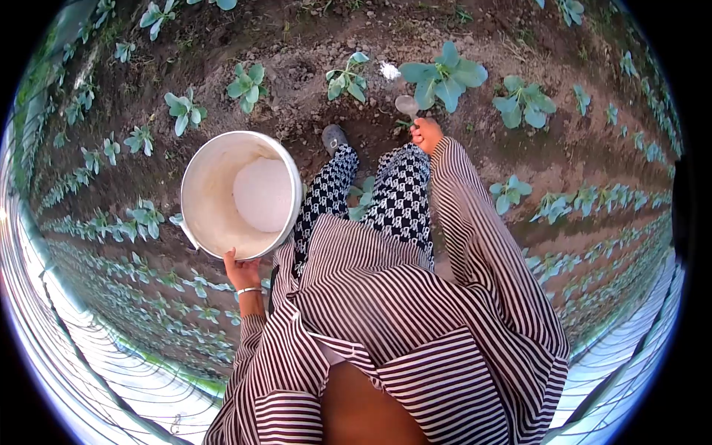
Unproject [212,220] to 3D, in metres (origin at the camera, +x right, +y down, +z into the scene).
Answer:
(-0.382, 0.026, 0.590)

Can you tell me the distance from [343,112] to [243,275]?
0.83 m

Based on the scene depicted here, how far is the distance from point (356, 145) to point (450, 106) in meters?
0.51

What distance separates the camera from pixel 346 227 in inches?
19.66

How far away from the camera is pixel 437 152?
1.460ft

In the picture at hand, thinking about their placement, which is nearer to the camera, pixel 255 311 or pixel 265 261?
pixel 255 311

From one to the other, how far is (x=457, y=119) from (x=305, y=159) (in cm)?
79.8

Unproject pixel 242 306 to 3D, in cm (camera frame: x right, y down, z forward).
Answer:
(-21.8, 20.6, 42.8)

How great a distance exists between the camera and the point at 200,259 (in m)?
1.54

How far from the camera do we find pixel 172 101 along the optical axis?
2.531 feet

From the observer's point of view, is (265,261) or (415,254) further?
(265,261)

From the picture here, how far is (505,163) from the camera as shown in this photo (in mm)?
1028

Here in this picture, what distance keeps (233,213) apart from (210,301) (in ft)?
5.33

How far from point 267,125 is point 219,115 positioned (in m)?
0.26

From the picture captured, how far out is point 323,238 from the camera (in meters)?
0.47

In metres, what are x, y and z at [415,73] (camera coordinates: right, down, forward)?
(0.277, -0.534, 0.726)

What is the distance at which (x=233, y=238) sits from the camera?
63.4cm

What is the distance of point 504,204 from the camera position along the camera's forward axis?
1.07 metres

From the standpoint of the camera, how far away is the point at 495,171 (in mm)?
1036

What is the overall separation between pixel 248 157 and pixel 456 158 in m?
0.57

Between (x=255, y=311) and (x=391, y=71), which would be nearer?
(x=255, y=311)
